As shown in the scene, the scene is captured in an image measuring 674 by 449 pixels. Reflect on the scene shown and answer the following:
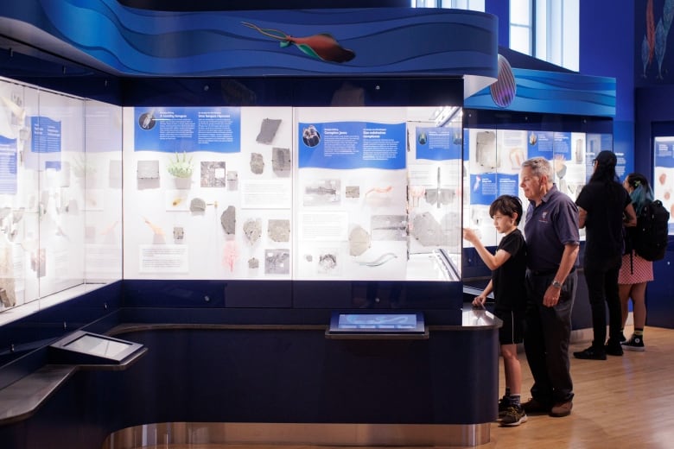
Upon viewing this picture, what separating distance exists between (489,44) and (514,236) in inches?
44.5

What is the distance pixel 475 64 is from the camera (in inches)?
190

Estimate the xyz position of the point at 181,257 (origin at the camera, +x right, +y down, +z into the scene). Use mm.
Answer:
(-865, 186, 5023)

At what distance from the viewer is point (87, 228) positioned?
15.0 ft

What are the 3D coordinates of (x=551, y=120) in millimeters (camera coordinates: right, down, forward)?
(1874, -909, 7859)

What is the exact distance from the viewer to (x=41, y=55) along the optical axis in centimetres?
386

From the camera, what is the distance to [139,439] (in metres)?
4.92

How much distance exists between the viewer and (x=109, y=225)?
4.84 metres

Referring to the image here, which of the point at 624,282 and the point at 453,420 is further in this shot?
the point at 624,282

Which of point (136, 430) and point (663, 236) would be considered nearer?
point (136, 430)

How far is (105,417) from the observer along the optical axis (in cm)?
455

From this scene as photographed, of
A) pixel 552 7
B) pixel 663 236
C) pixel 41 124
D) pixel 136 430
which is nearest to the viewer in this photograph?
pixel 41 124

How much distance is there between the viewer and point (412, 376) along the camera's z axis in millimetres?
4961

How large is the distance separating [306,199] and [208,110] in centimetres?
73

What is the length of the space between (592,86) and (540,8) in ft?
7.05

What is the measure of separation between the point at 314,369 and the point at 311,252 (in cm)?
64

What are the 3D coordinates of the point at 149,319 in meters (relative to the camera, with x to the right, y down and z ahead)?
(-1.04, 0.53, 5.01)

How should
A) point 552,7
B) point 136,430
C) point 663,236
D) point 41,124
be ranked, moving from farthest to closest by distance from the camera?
point 552,7, point 663,236, point 136,430, point 41,124

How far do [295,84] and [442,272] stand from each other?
4.35 feet

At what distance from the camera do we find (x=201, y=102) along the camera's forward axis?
4.96 m

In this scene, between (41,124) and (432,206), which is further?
(432,206)

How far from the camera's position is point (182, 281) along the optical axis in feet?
16.5

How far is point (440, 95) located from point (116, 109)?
177cm
